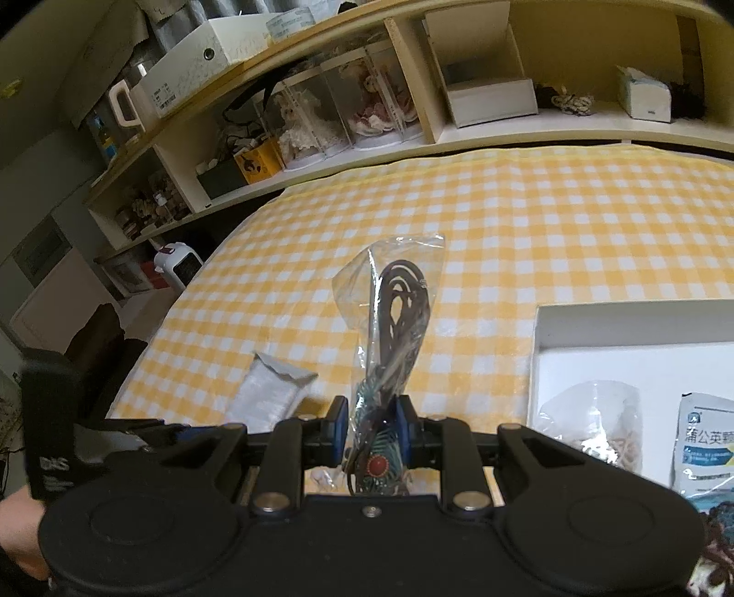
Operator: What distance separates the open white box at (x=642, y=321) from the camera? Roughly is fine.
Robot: 22 cm.
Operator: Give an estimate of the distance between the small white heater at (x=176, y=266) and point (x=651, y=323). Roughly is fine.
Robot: Just about 95 cm.
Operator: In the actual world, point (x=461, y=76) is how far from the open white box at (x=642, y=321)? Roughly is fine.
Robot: My estimate is 63 cm.
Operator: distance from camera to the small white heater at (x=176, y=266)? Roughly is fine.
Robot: 78 cm from the camera.
